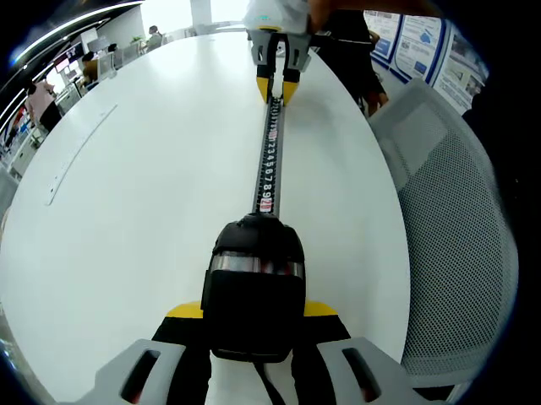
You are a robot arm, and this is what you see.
What distance is there between point [354, 165] and the tape measure case seen at [257, 278]? -> 20.8 centimeters
Looking at this photo, what's the depth of the tape measure case seen at [257, 278]? -> 7.0 centimeters
Okay, how far behind point [142, 213] does point [351, 145] sit? -> 6.2 centimeters
Would point [128, 294] be farther from the viewpoint than point [213, 180]? (Y/N) -> N
Does point [390, 126] appear deeper in the image than point [354, 165]? (Y/N) -> Y
Point [151, 129] — depth? -> 22.9 centimeters
Using depth, how far is point [351, 145] from point [213, 180]? -> 20.0 centimeters
